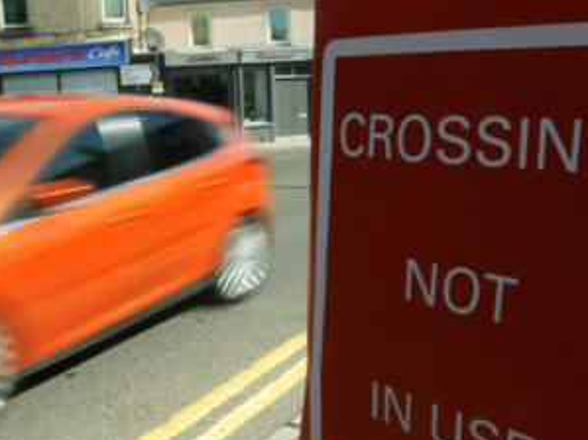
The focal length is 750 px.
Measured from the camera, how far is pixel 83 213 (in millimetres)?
3992

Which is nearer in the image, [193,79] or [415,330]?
[415,330]

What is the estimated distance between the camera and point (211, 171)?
5.21m

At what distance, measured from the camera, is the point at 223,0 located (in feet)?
89.1

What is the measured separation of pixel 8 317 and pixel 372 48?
2740mm

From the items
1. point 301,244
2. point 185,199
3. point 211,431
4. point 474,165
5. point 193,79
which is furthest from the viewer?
point 193,79

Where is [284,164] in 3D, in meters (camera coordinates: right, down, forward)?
(-0.26, -1.26, 17.36)

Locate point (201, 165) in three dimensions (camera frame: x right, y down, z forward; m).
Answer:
(-0.64, -0.37, 5.14)

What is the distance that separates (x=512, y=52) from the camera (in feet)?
3.84

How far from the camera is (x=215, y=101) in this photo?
88.1ft

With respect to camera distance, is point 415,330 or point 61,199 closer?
point 415,330

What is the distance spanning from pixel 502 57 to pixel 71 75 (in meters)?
25.0

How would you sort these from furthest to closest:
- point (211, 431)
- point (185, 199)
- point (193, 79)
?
point (193, 79)
point (185, 199)
point (211, 431)

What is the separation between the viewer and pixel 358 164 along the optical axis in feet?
4.59

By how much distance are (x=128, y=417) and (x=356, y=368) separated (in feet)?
8.26

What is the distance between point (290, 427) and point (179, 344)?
139 centimetres

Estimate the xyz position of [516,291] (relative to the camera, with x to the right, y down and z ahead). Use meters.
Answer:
(0.34, 0.11, 1.23)

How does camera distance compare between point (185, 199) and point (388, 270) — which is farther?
point (185, 199)

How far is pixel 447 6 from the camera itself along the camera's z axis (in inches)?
47.8

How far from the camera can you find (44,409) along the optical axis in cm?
370

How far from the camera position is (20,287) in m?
3.54

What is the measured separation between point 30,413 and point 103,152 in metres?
1.55

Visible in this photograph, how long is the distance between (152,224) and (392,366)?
130 inches
